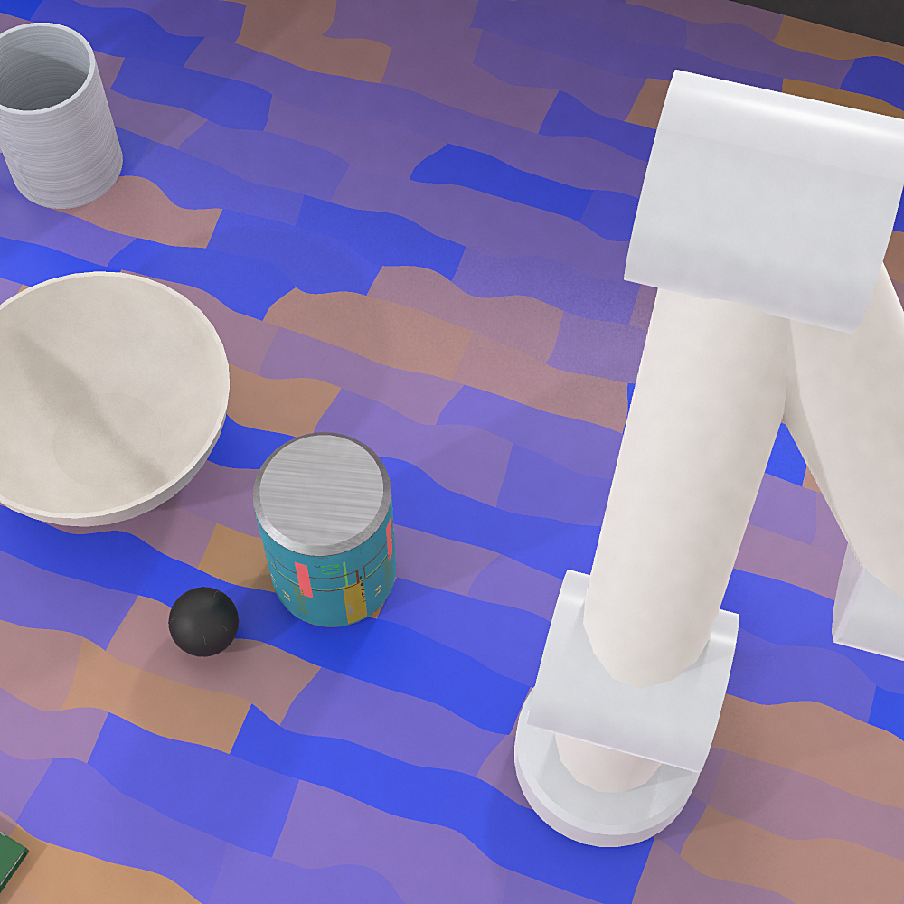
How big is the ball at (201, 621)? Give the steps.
Real span ≈ 3.9 cm
Opposite edges: (168, 621), (238, 621)
Span in the image = 238 − 168 = 70 px
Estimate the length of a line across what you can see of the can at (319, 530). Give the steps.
Real span ≈ 7.2 cm
Opposite edges: (261, 534), (393, 525)
Span in the image = √((393 − 261)² + (534 − 525)²) = 132 px
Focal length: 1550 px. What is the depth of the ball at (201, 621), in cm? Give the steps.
Distance from the camera = focal length × real span ÷ span in the image = 1550 × 3.9 ÷ 70 = 86.4 cm
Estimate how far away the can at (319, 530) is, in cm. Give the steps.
Distance from the camera = focal length × real span ÷ span in the image = 1550 × 7.2 ÷ 132 = 84.5 cm
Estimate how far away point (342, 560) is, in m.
0.822
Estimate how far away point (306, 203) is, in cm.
105.0
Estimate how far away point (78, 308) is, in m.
0.960
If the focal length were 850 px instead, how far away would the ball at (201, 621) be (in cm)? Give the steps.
Distance from the camera = focal length × real span ÷ span in the image = 850 × 3.9 ÷ 70 = 47.4 cm
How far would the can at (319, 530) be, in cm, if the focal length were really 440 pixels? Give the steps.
Distance from the camera = focal length × real span ÷ span in the image = 440 × 7.2 ÷ 132 = 24.0 cm
